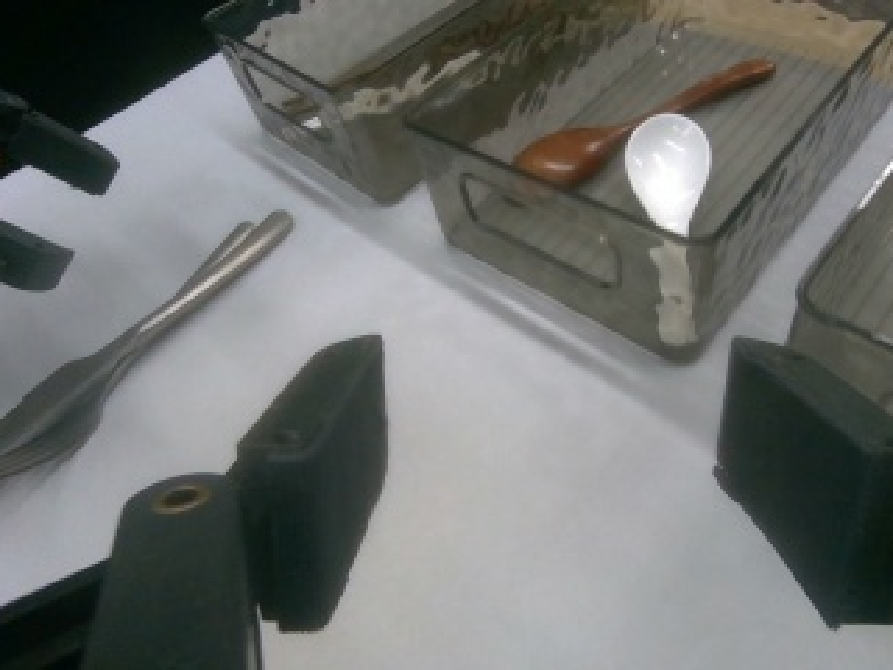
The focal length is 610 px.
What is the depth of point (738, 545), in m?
0.215
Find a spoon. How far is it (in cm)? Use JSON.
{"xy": [671, 154], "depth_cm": 30.9}
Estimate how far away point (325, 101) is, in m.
0.308
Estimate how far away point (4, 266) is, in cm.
23.0
